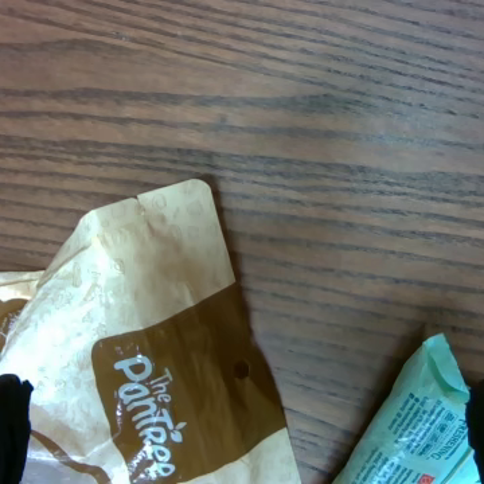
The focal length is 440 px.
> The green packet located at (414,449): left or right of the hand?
right
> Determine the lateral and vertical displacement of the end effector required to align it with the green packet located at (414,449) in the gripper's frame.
2.2 in right, 2.5 in down
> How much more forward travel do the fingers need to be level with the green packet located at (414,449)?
1.6 in
